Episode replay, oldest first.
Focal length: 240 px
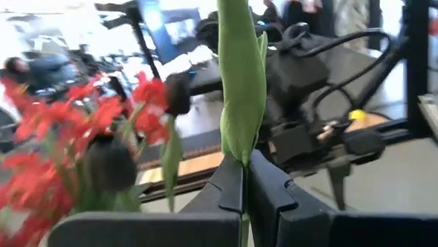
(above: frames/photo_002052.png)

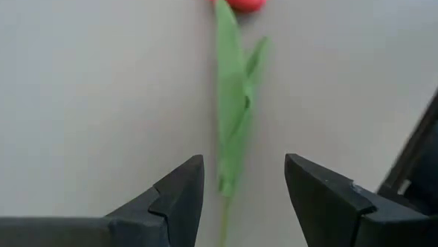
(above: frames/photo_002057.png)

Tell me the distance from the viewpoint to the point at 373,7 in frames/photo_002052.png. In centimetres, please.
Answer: 316.4 cm
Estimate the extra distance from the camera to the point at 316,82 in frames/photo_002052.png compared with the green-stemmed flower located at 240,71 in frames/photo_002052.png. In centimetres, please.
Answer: 18.4 cm
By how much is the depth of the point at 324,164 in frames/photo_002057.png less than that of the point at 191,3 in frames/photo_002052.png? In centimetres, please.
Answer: 120.7 cm
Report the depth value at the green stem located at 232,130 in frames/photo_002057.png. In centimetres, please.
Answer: 14.8 cm
